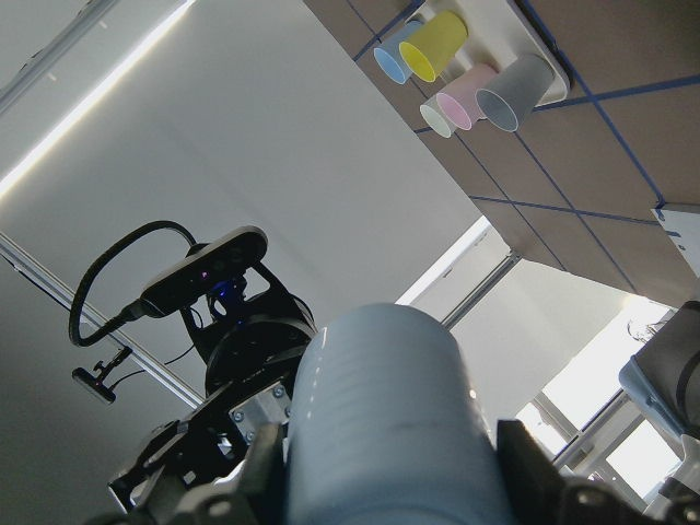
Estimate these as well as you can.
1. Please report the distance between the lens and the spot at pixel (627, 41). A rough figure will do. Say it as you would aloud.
five hundred forty-one millimetres
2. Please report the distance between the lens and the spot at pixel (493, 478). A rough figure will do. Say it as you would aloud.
one hundred eighteen millimetres
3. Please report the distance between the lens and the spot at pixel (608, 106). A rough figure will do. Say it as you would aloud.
six hundred fifty millimetres
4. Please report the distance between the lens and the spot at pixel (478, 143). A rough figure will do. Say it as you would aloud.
one thousand sixty-eight millimetres
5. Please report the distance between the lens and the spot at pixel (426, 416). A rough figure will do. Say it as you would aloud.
one hundred twenty-two millimetres
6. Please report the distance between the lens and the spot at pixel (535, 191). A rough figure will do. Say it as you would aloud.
one thousand thirty-eight millimetres
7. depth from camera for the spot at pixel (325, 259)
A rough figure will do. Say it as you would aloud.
two thousand four hundred seventy-six millimetres
